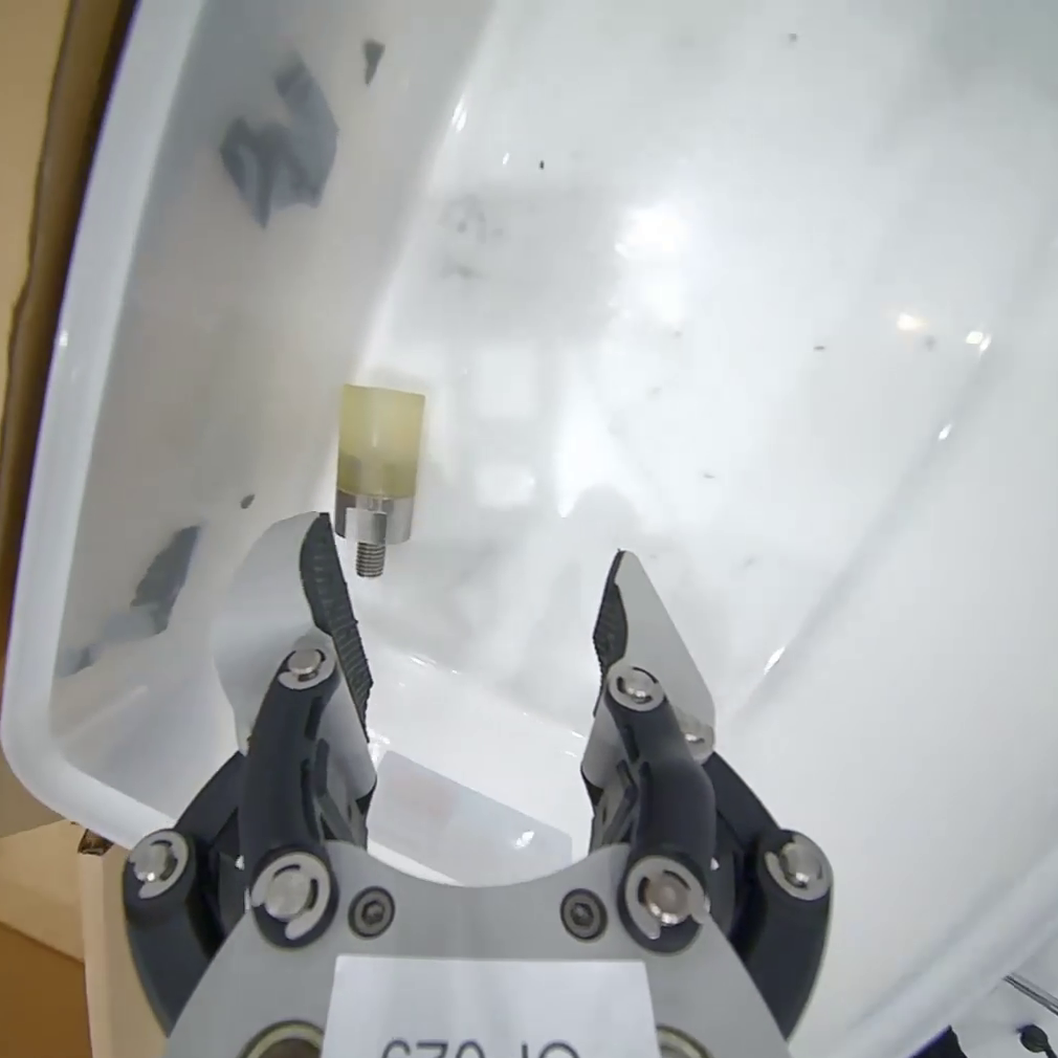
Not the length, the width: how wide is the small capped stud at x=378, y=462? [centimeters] The span of the small capped stud at x=378, y=462 from edge to edge is 2.4 cm.
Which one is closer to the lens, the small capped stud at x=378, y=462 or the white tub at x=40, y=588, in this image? In the comparison between the small capped stud at x=378, y=462 and the white tub at x=40, y=588, the closer to the camera is the white tub.
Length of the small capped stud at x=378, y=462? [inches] Based on the photo, the length of the small capped stud at x=378, y=462 is estimated at 2.3 in.
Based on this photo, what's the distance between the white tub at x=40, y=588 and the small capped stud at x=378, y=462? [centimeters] The vector from the white tub at x=40, y=588 to the small capped stud at x=378, y=462 has a length of 8.5 cm.
